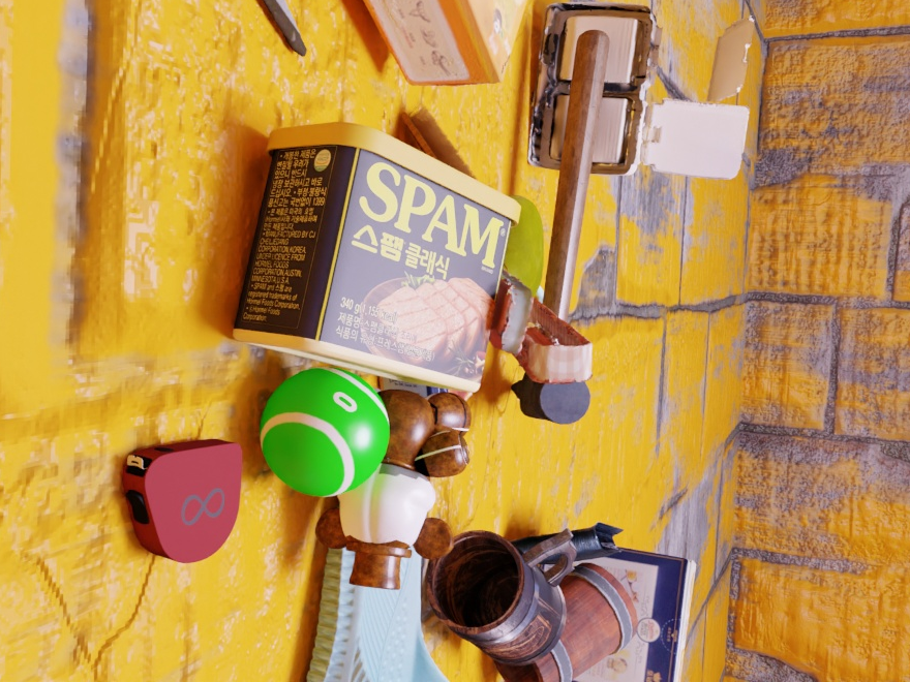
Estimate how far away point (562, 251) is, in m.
0.757
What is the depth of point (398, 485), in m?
0.493
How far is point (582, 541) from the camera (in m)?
0.851
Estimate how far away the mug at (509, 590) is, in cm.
71.4
